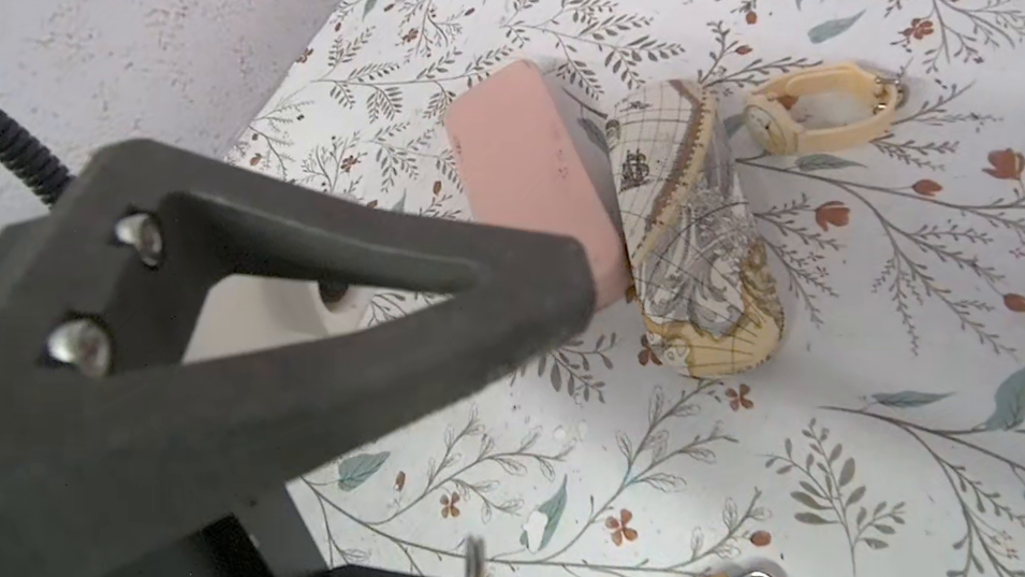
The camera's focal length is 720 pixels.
For the patterned pouch, the stationary target, which direction must the pink case at (532, 177) be moved horizontally in the image? -> right
Is the width of the patterned pouch small enough for fingers that open to 8.4 cm? Return a boolean. -> True
